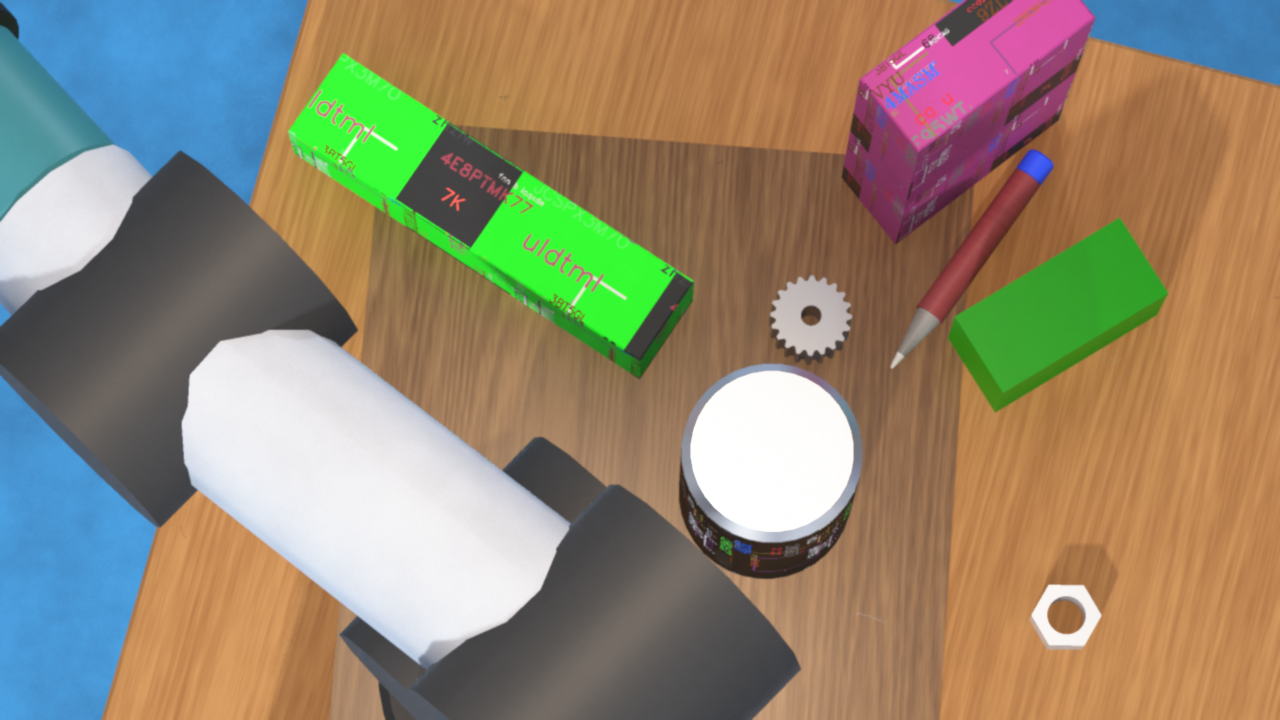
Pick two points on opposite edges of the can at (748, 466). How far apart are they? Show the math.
True size ≈ 7.2 cm
Opposite edges: (681, 453), (856, 488)
Apparent size = sqrt((856 - 681)^2 + (488 - 453)^2) = 178 px
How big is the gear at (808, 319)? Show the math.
True size ≈ 3.4 cm
Opposite edges: (770, 313), (849, 326)
Apparent size = sqrt((849 - 770)^2 + (326 - 313)^2) = 80 px
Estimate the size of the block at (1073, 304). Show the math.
True size ≈ 8.9 cm
Opposite edges: (967, 368), (1147, 260)
Apparent size = sqrt((1147 - 967)^2 + (368 - 260)^2) = 210 px
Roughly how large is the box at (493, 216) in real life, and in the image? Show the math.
True size ≈ 18.3 cm
Opposite edges: (312, 98), (670, 332)
Apparent size = sqrt((670 - 312)^2 + (332 - 98)^2) = 428 px
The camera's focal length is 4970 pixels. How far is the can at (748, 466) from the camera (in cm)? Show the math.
Depth = focal length * true size / apparent size = 4970 * 7.2 / 178 = 201.0 cm
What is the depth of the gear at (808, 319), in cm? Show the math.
Depth = focal length * true size / apparent size = 4970 * 3.4 / 80 = 211.2 cm
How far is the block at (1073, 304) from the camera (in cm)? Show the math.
Depth = focal length * true size / apparent size = 4970 * 8.9 / 210 = 210.6 cm
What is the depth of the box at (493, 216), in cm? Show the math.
Depth = focal length * true size / apparent size = 4970 * 18.3 / 428 = 212.5 cm
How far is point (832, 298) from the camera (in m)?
2.123
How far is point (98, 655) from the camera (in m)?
2.894
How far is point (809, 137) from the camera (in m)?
2.159
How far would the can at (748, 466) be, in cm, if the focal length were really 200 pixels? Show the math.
Depth = focal length * true size / apparent size = 200 * 7.2 / 178 = 8.1 cm
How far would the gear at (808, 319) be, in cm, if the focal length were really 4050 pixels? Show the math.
Depth = focal length * true size / apparent size = 4050 * 3.4 / 80 = 172.1 cm
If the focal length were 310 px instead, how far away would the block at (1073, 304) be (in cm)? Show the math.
Depth = focal length * true size / apparent size = 310 * 8.9 / 210 = 13.1 cm
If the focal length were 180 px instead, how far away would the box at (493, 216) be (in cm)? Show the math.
Depth = focal length * true size / apparent size = 180 * 18.3 / 428 = 7.7 cm
